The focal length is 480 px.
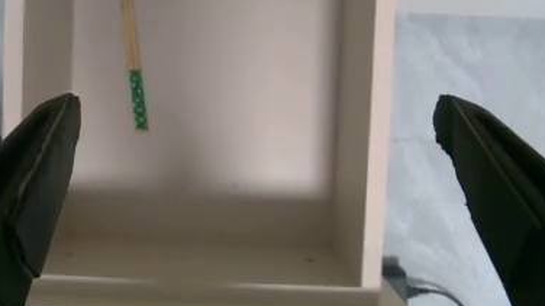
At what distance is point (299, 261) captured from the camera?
1.711ft

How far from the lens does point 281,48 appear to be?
556mm

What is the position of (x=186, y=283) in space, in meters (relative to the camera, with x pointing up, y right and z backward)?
(-0.121, -0.081, -0.447)

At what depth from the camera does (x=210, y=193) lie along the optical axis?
566 millimetres

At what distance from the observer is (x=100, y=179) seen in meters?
0.551

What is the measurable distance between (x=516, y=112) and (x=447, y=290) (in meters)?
0.368

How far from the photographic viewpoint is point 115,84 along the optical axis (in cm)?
54.2

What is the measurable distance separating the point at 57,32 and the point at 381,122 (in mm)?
340

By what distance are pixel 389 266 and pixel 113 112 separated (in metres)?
0.637

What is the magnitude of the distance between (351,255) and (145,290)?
0.201 m

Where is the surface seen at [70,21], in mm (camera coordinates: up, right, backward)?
(149, -229, -509)

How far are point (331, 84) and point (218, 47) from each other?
140 millimetres

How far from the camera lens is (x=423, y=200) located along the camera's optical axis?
37.22 inches

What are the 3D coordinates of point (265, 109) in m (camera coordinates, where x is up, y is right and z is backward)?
(0.052, -0.009, -0.560)

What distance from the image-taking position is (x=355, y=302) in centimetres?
44.4

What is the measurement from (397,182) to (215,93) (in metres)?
0.509

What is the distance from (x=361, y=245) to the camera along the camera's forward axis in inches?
17.81

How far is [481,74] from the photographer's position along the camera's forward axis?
935 mm
